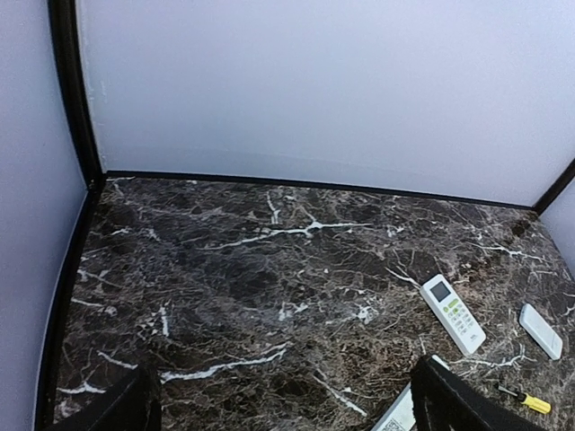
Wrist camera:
How far ahead along the tool axis is the small white remote control at <437, 292> from the TCP? In centimetres, please. Use a full sentence.
Along the tool axis, the small white remote control at <437, 292> sits beyond the tool tip by 28.7 centimetres.
Would the gripper have to move left or right to meet the small white remote control at <437, 292>? Use a full sentence.
Horizontally, the small white remote control at <437, 292> is offset from the gripper to the right.
